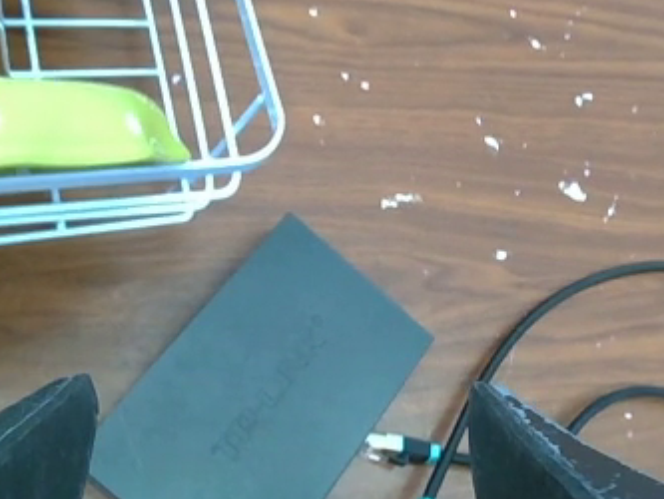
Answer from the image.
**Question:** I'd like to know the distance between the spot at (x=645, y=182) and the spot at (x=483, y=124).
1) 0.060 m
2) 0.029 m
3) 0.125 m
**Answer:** 3

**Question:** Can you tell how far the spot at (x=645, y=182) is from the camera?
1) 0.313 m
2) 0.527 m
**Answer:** 2

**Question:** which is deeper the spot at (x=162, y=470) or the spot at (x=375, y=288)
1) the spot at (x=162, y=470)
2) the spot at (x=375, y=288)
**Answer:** 2

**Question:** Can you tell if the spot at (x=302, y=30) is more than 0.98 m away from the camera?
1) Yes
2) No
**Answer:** 2

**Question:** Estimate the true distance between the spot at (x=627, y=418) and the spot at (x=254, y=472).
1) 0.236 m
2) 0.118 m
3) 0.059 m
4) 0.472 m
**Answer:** 1

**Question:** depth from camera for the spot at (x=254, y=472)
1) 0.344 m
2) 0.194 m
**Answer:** 1

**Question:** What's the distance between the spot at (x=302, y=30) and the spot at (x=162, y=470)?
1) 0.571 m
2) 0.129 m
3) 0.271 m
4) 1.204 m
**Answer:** 3

